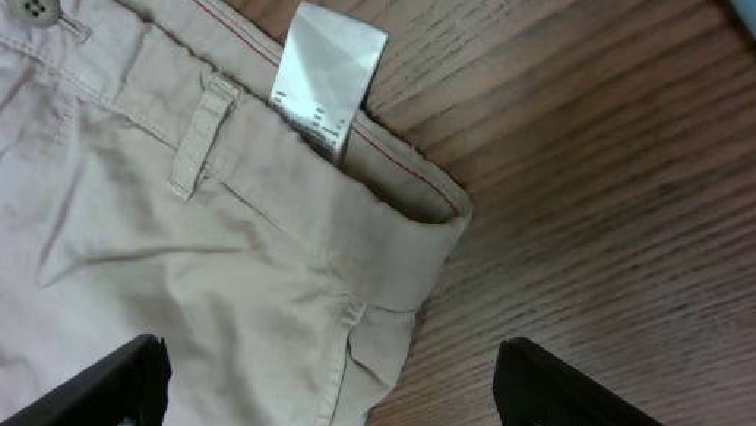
> Before the grasp: does the white label fit within a 0.62 in grip aperture? Write 1 for yes and 0 for no.
0
> Who is nearer to the camera, the white label or the beige cloth?
the white label
> Distance of the button from the lens?
7.5 in
